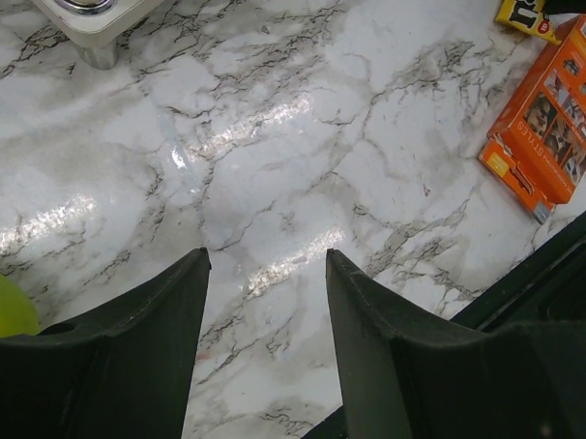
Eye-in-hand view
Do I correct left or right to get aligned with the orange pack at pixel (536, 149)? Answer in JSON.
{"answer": "right"}
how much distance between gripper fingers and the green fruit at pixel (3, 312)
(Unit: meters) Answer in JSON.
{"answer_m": 0.125}
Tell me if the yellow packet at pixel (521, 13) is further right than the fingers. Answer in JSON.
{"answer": true}
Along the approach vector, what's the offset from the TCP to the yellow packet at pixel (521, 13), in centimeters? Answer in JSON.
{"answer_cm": 29.2}
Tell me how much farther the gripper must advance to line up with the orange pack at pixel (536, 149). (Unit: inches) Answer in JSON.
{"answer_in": 7.1}
